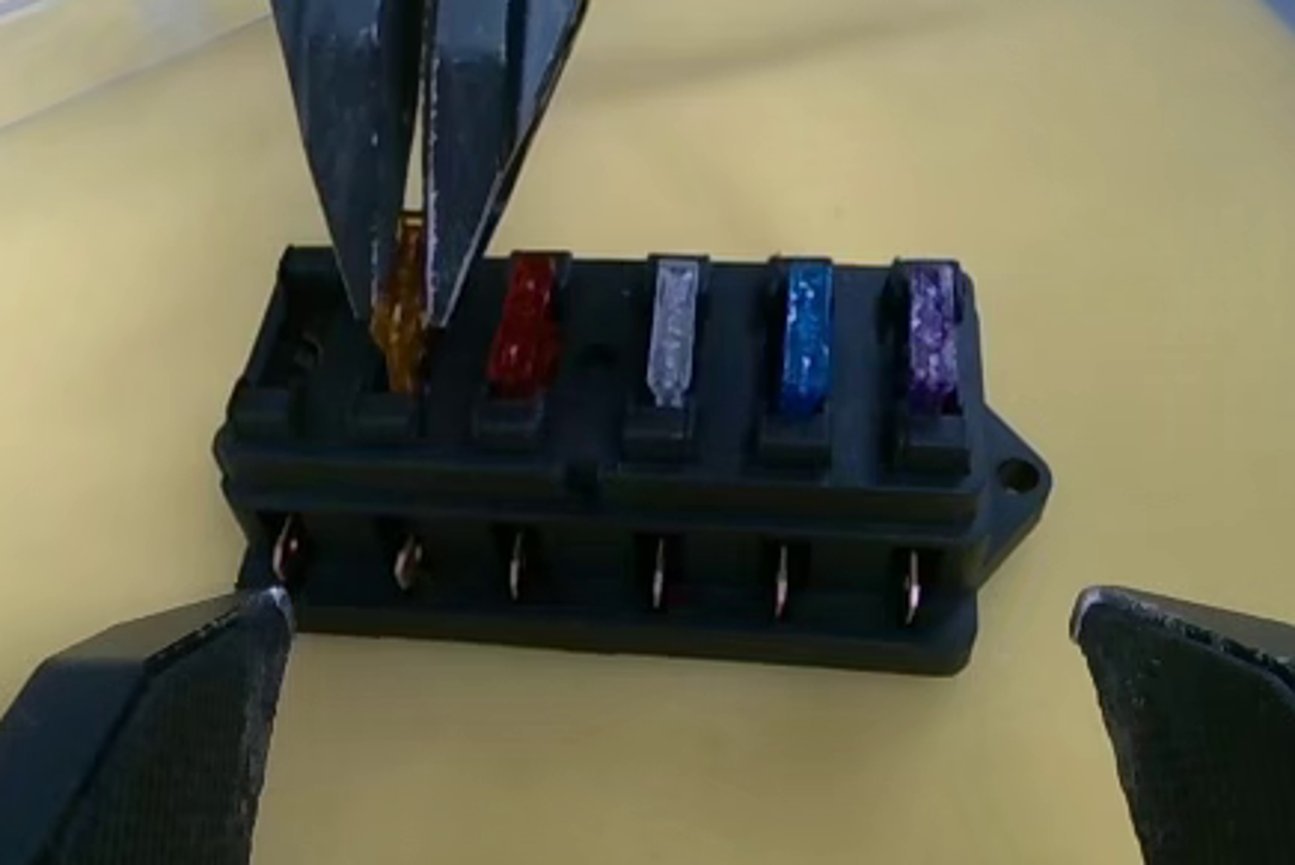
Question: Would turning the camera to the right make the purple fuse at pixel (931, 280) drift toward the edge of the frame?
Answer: No

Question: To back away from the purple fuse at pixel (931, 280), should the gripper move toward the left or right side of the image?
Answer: Left

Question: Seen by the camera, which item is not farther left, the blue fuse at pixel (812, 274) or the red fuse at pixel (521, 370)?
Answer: The blue fuse

